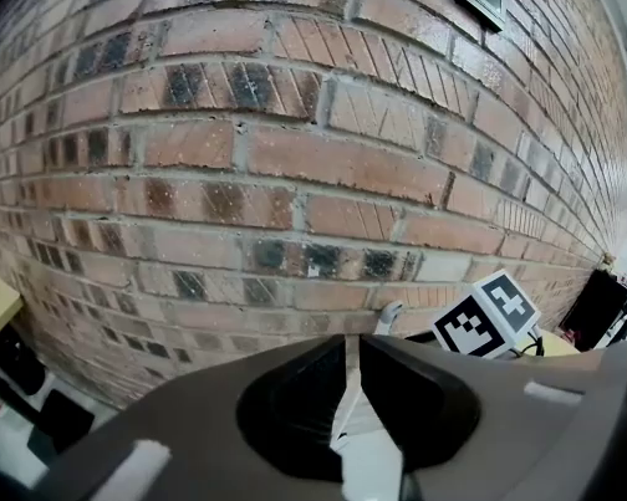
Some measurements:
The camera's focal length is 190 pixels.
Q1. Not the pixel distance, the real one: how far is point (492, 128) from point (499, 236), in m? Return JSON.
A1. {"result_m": 0.198}

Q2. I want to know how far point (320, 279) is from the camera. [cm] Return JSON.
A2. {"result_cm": 25.2}

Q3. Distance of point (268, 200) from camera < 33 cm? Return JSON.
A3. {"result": true}

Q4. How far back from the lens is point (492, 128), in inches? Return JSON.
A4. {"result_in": 6.2}

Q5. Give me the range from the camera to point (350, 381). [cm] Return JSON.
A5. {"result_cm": 39.9}

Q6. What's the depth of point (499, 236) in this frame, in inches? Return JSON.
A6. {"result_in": 9.6}

